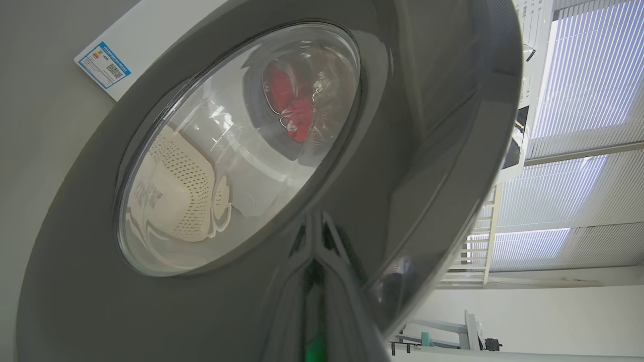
How far is the spot at 54,125 to the spot at 108,54 in millimetres?
171 millimetres
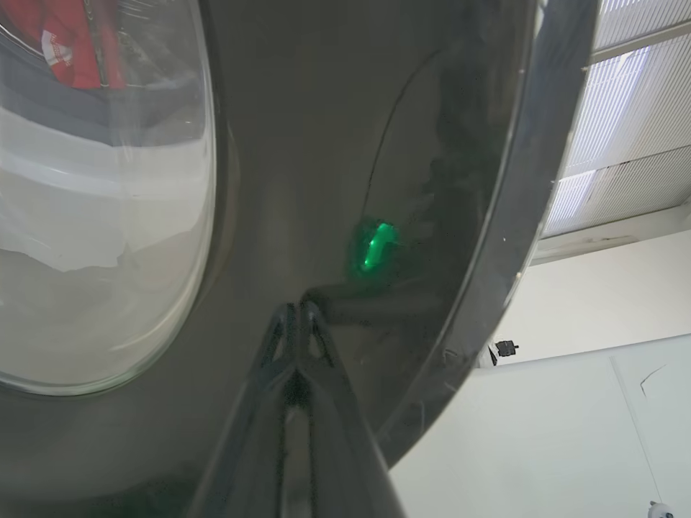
How far is the spot at 656,434 to the spot at 673,160 in millimetres?
1403 millimetres
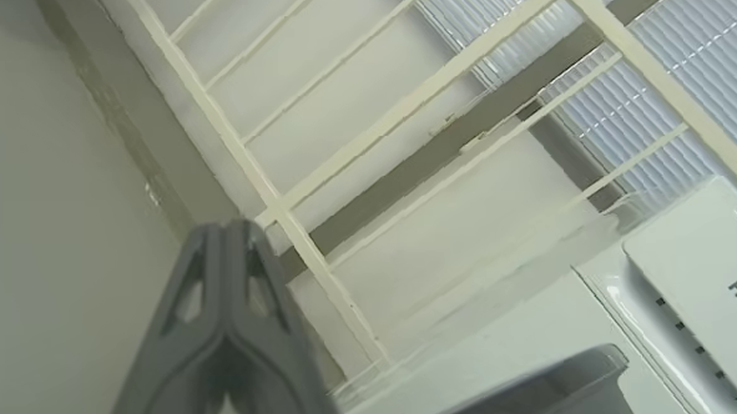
How far is the spot at 227,72 to the spot at 575,155 in millimetres?
692 millimetres
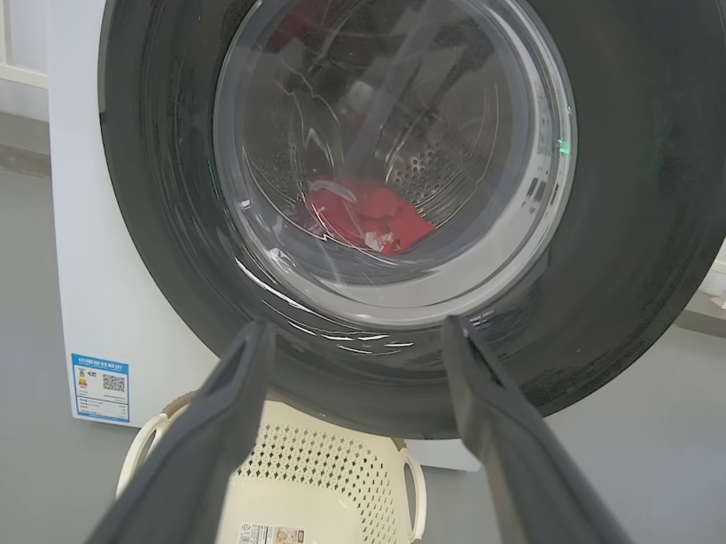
How far is the spot at 635,245 to the spot at 246,542 in millimetres?
491 millimetres
